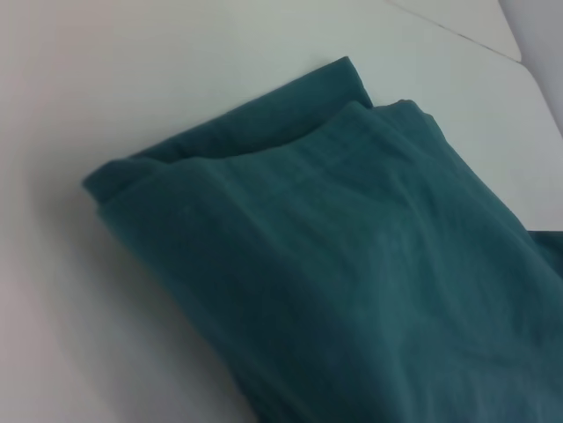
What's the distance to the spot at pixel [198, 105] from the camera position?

The depth of the spot at pixel [198, 105] is 9.6 inches.

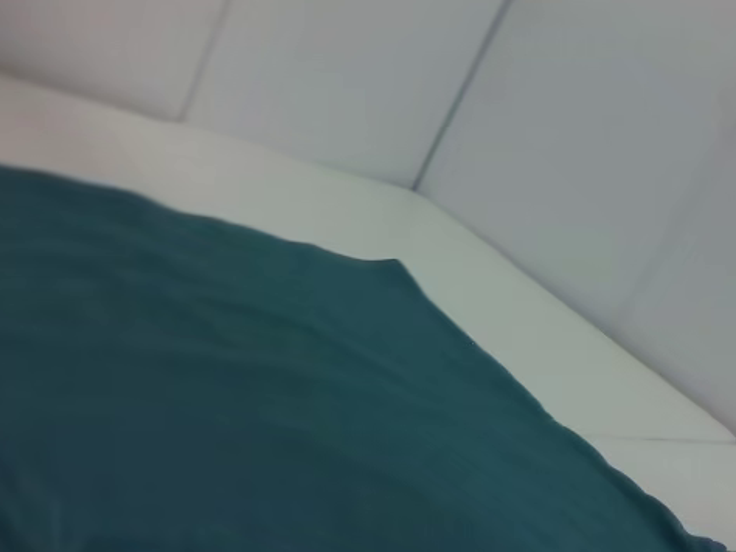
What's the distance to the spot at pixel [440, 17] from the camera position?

The depth of the spot at pixel [440, 17] is 46.6 inches.

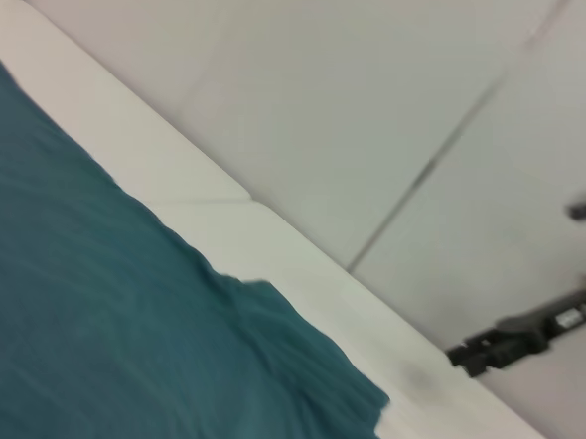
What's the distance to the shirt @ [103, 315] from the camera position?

The depth of the shirt @ [103, 315] is 17.5 inches.

